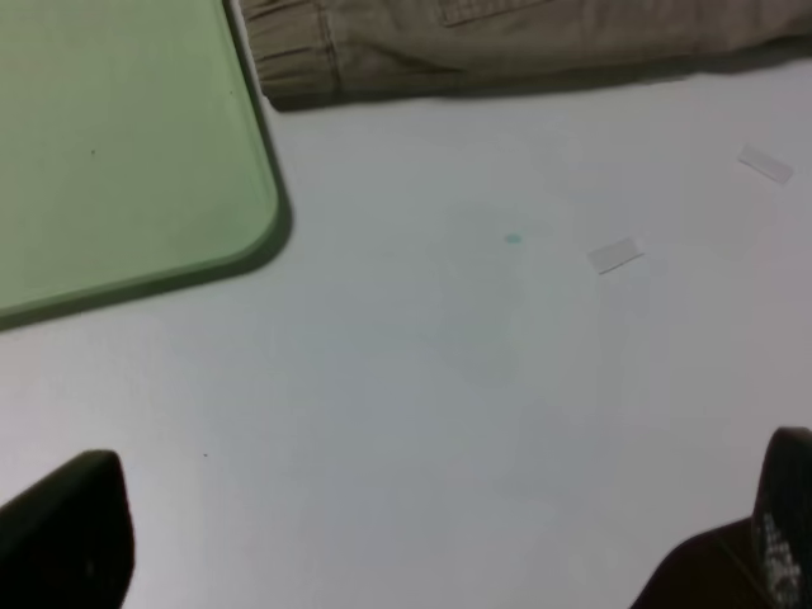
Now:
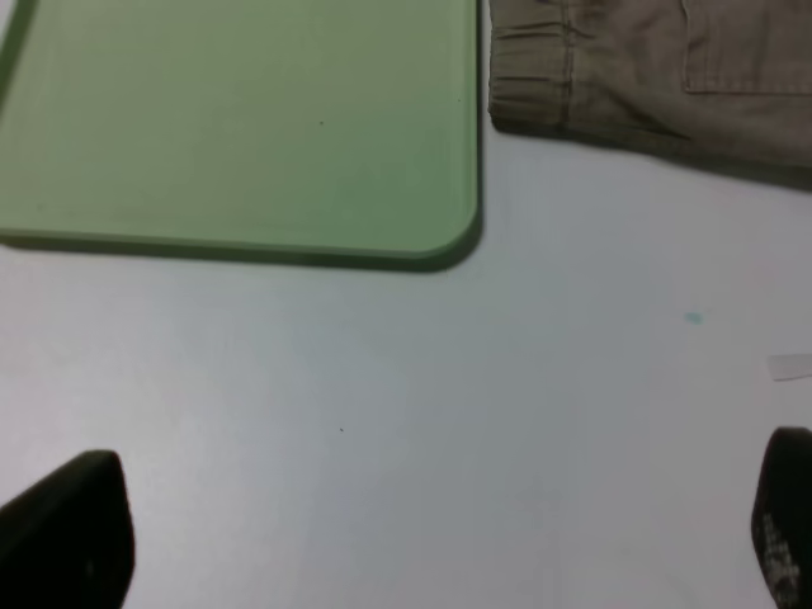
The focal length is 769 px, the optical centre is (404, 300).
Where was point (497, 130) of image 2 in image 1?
[278, 110]
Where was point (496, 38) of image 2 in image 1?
[247, 21]
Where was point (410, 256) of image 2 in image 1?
[225, 262]
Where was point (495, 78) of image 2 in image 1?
[258, 60]
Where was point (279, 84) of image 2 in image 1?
[36, 124]
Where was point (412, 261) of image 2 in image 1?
[230, 266]
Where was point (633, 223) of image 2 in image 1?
[434, 166]
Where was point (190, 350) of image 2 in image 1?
[19, 429]
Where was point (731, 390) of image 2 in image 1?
[563, 295]
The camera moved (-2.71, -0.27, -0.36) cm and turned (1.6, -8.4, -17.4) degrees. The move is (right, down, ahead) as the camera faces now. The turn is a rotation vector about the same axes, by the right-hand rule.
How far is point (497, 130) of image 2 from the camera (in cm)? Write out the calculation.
In image 1: (278, 110)
Lens distortion: small
Corrected for the turn = (278, 110) rotated by (-1.6, 8.4, 17.4) degrees = (449, 122)
Disparity in x = 449 - 497 = -48 px
Pixels from centre = 449 - 404 = 45 px
Depth = (focal length * move right - pixels from centre * move ahead) / disparity = (769 * (-2.71) - 45 * (-0.36)) / (-48) = (-2083.99 - (-16.2)) / (-48) = -2067.79 / (-48) = 43.1 cm
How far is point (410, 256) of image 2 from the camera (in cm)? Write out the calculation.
In image 1: (225, 262)
Lens distortion: small
Corrected for the turn = (225, 262) rotated by (-1.6, 8.4, 17.4) degrees = (355, 250)
Disparity in x = 355 - 410 = -55 px
Pixels from centre = 355 - 404 = -49 px
Depth = (focal length * move right - pixels from centre * move ahead) / disparity = (769 * (-2.71) - (-49) * (-0.36)) / (-55) = (-2083.99 - 17.64) / (-55) = -2101.63 / (-55) = 38.2 cm
